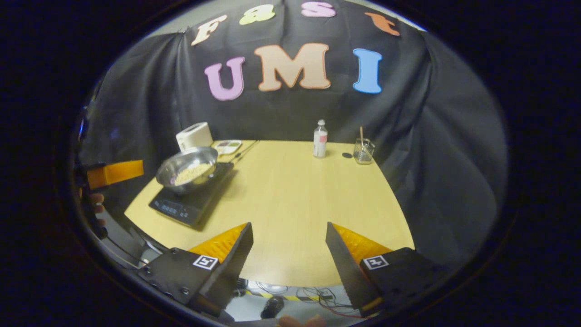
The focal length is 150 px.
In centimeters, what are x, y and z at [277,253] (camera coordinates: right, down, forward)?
(-3.5, 25.1, 31.1)

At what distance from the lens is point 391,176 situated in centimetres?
87.6

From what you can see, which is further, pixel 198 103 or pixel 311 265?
pixel 198 103

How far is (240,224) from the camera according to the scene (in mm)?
389

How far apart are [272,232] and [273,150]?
1.695 feet

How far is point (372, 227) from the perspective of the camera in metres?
0.359

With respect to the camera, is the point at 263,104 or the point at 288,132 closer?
the point at 263,104

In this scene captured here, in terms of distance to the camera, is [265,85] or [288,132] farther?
[288,132]

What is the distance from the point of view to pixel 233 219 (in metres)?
0.401

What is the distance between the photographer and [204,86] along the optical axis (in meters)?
0.654

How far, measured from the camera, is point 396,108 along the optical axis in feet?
1.992

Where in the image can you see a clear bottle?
(320, 138)

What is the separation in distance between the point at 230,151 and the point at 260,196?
0.413 meters

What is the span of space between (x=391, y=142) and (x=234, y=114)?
0.997 meters

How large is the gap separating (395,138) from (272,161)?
30.20 inches

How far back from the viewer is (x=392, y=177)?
87.4cm

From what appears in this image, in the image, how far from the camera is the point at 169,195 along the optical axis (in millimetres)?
370

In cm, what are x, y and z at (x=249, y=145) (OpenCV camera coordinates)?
(-25.3, -15.2, 84.6)
